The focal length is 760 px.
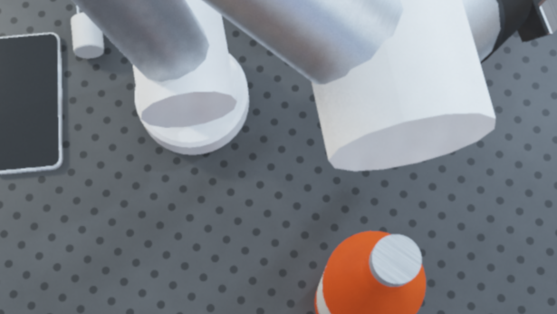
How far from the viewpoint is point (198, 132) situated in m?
0.765

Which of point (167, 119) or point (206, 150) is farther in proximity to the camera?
point (206, 150)

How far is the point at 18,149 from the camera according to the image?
790mm

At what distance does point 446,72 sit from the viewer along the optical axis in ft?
1.200

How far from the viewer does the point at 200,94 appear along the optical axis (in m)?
0.660

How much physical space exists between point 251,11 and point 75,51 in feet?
1.627

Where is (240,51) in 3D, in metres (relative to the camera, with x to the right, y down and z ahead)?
(-0.041, -0.115, 0.827)

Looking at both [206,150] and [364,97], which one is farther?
[206,150]

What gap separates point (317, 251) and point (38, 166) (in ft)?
0.981

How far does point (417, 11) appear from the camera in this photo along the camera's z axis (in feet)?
1.219

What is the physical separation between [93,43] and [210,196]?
20.2cm

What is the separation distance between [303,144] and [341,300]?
27.1 cm

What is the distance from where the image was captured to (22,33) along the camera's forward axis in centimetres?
83.5

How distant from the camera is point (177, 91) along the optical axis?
0.651 meters

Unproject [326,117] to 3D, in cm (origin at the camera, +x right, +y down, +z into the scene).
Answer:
(2.5, -2.0, 39.2)

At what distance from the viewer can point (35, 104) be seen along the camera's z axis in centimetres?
80.3
